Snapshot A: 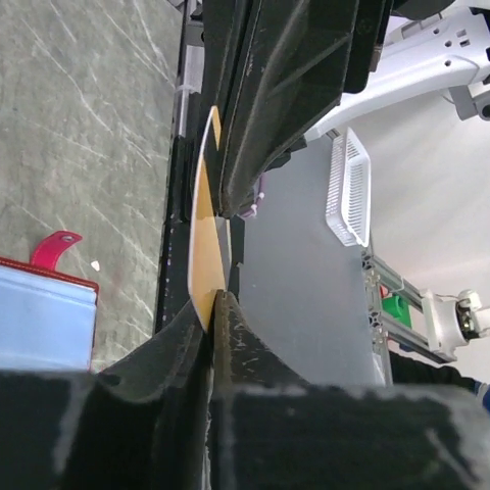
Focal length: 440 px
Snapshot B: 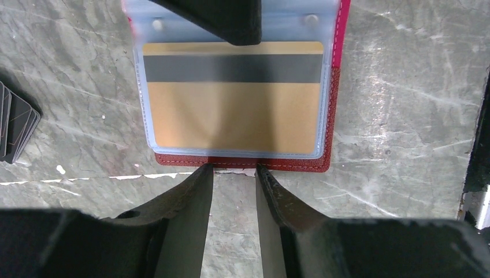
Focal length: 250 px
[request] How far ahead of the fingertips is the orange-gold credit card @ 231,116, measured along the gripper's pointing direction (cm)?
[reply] Around 0.9 cm.
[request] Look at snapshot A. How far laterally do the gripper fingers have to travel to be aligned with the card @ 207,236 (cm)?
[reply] 0.1 cm to the left.
